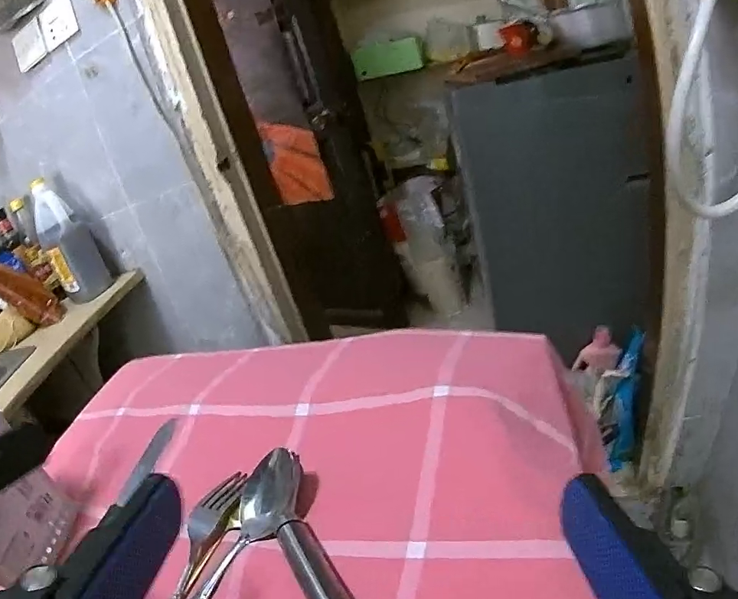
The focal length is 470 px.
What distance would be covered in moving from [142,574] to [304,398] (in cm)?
25.7

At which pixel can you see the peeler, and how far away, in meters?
[322,585], 0.190 meters

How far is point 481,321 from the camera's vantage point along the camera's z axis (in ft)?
5.39

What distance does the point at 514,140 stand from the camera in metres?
0.91

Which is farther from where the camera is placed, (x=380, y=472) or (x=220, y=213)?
(x=220, y=213)

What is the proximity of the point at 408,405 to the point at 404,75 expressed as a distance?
1735 mm

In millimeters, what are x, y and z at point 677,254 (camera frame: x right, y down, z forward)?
(485, -83, 628)

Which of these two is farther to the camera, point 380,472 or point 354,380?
point 354,380

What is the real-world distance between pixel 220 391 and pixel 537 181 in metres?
0.82

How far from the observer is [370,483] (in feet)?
0.82

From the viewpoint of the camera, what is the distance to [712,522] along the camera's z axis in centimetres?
70.5

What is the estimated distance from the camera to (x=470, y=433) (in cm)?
25.3

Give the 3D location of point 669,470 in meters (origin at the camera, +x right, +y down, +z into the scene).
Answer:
(0.651, 0.351, 0.817)

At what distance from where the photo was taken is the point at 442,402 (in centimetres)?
28.0

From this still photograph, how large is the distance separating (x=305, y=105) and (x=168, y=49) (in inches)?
32.35

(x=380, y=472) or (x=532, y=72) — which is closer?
(x=380, y=472)

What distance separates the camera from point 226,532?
254 mm

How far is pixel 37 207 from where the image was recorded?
0.70m
